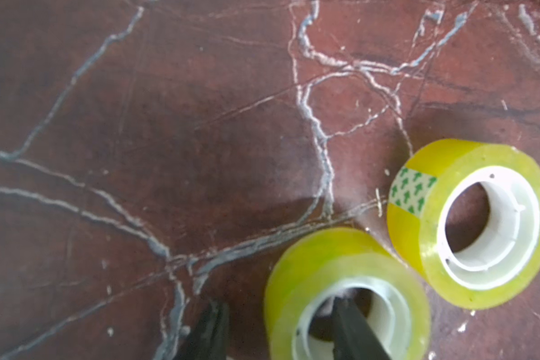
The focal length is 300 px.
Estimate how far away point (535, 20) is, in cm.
10.8
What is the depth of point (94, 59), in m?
0.084
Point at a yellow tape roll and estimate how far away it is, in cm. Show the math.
Position in the image: (477, 277)
Opposite edges: (419, 271), (532, 158)
Apparent size = √((532 − 419)² + (271 − 158)²) = 160 px
Real size ≈ 4.8 cm
Distance from the camera = focal length × real size ÷ apparent size = 300 × 4.8 ÷ 160 = 9.0 cm
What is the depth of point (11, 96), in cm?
8.2
